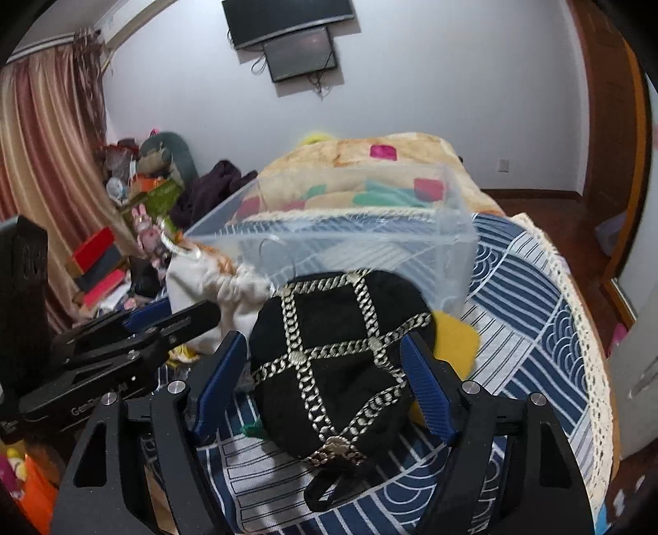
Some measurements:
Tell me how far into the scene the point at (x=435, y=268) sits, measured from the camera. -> 15.0 cm
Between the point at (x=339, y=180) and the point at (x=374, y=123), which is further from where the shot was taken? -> the point at (x=374, y=123)
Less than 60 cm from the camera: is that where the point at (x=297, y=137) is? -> no
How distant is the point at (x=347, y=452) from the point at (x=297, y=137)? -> 163.3 cm
